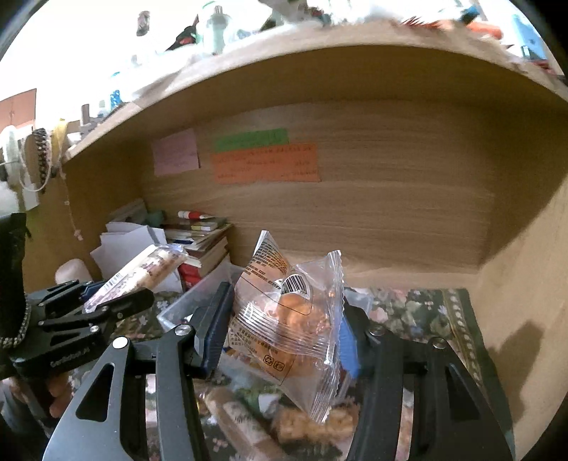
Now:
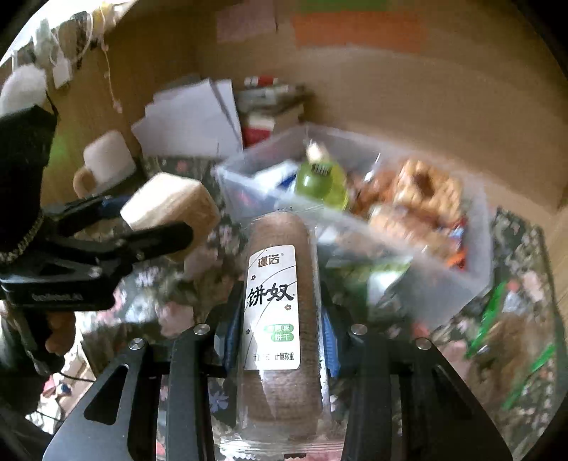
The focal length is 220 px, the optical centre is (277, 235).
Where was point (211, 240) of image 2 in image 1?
hidden
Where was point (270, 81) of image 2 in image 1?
[198, 217]
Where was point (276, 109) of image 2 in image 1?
[201, 252]
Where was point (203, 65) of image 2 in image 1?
[146, 190]
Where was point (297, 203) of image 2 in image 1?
hidden
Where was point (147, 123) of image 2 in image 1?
[103, 250]
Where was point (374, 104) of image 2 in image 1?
[284, 231]
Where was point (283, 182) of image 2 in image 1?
hidden
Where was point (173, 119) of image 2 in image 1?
[123, 252]
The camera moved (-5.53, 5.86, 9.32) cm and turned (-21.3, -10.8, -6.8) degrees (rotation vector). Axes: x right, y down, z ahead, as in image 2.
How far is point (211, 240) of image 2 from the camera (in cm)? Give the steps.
Match in image 1: hidden, so can't triangulate
Estimated depth ≈ 24.3 cm
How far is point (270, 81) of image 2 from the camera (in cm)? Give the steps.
Match in image 1: (198, 217)
Lens distortion: too large to triangulate
Estimated depth ≈ 31.7 cm
